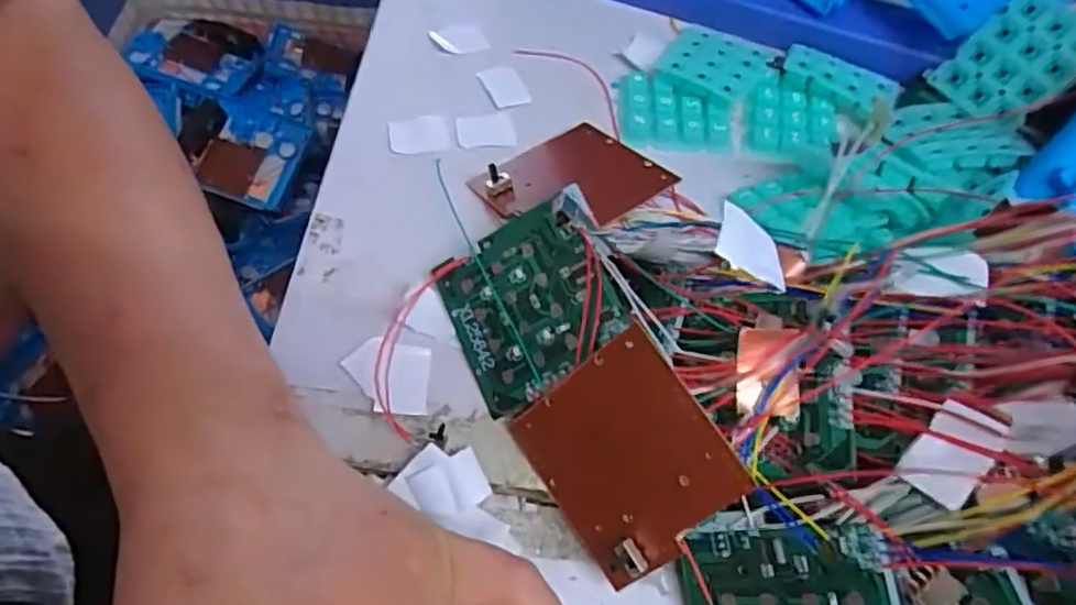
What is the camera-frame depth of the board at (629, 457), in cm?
25.2
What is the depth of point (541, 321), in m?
0.28
